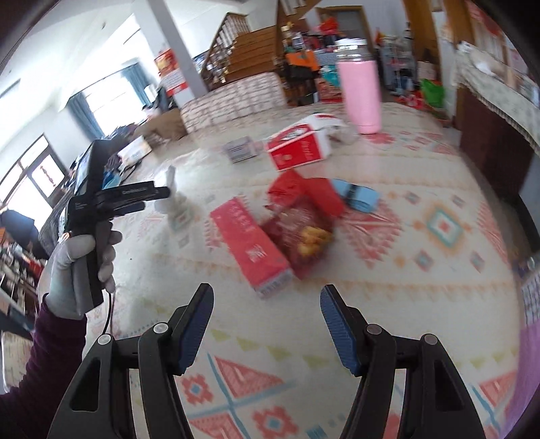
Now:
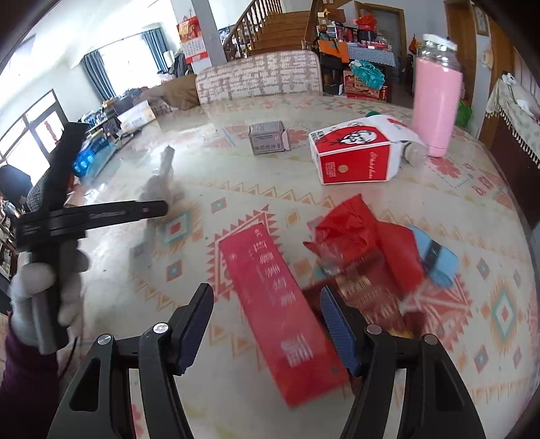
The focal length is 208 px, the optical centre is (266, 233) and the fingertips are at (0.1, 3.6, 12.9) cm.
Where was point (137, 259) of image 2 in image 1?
[156, 243]
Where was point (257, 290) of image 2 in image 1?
[232, 229]
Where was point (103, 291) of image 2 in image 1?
[131, 272]
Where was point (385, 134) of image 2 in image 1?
[312, 126]
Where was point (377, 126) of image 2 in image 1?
[308, 123]
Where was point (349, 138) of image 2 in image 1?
[288, 136]
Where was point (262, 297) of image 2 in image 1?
[235, 232]
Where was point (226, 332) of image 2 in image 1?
[218, 265]
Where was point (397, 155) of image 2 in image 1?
[324, 138]
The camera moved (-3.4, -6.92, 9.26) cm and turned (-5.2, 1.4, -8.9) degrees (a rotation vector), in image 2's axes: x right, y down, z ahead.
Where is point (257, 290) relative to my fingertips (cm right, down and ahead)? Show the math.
Match in image 1: (232, 229)
Lens distortion: small
Without the rotation = (232, 229) rotated by (5.2, -1.4, 8.9) degrees = (229, 204)
Disparity in y = 204 − 290 = -86 px
Pixels from centre = 204 − 233 = -29 px
Depth = (focal length × move down − pixels from centre × move ahead) ÷ disparity = (208 × (-6.92) − (-29) × 9.26) ÷ (-86) = (-1439.36 − (-268.54)) ÷ (-86) = -1170.82 ÷ (-86) = 13.6 cm
Right of the camera = (x − centre x) × depth ÷ focal length = (257 − 266) × 13.6 ÷ 208 = -0.6 cm
Down from the camera = (y − centre y) × depth ÷ focal length = (290 − 233) × 13.6 ÷ 208 = 3.7 cm
Offset = (right, down, depth) − fingertips = (-0.6, 3.7, 13.6) − (0.1, 3.6, 12.9) = (-0.7, 0.1, 0.7) cm
Would the fingertips close on that exact spot? maybe
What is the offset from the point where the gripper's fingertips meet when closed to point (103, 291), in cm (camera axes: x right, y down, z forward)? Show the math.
Match in image 1: (131, 272)
Lens distortion: too large to triangulate
Depth ≈ 19.0 cm
Right of the camera ≈ -20.1 cm
Down from the camera ≈ 7.2 cm
Offset = (right, down, depth) − fingertips = (-20.1, 7.2, 19.0) − (0.1, 3.6, 12.9) = (-20.2, 3.6, 6.1) cm
Would the fingertips close on that exact spot? no
